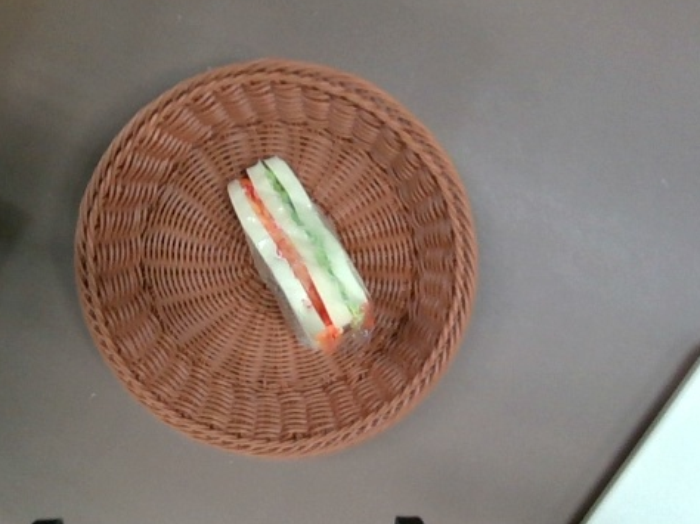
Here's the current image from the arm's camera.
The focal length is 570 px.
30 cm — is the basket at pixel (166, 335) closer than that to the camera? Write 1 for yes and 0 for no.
0

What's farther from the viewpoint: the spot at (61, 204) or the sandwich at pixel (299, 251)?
The spot at (61, 204), I'd say.

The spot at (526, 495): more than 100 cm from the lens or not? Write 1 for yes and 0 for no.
0

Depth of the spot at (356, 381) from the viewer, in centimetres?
The camera is 46.7 cm from the spot at (356, 381).

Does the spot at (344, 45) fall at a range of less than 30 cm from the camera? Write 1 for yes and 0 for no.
0

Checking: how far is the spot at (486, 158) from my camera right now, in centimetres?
46.8 cm.

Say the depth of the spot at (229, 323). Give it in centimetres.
Its depth is about 46.1 cm.

